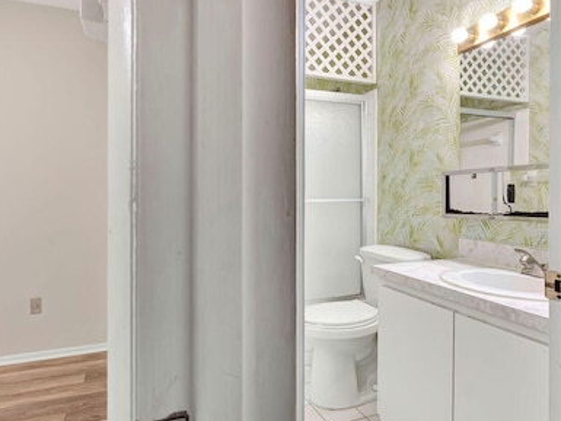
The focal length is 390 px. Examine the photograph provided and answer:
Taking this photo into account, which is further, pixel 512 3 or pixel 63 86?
pixel 63 86

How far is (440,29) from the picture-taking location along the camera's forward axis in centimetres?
218

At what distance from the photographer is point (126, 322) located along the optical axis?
0.31 meters

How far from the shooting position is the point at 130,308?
307 millimetres

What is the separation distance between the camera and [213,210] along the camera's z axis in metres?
0.32

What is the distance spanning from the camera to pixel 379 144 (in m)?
2.71

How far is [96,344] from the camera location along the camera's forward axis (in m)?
2.79

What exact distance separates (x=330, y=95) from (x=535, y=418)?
215 centimetres

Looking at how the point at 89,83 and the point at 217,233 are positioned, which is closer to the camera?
the point at 217,233

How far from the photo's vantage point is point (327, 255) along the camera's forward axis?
282cm

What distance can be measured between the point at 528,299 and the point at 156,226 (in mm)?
1307

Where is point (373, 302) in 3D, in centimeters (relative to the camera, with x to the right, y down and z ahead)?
(57, 56, 243)

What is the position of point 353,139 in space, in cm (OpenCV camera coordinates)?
(53, -53, 285)

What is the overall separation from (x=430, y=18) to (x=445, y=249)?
133 cm

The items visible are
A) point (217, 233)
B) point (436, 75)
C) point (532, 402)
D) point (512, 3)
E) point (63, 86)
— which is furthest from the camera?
point (63, 86)

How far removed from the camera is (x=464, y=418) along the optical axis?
4.54 ft

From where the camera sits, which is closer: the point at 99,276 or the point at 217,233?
the point at 217,233

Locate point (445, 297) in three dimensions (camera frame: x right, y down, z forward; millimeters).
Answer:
(601, 318, 1452)

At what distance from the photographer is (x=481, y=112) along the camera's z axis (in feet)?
6.49

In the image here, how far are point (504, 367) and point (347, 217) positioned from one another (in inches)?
66.5

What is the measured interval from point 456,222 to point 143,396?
2036 millimetres

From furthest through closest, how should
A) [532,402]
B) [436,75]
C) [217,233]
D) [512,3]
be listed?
1. [436,75]
2. [512,3]
3. [532,402]
4. [217,233]

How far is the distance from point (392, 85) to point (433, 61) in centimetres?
35
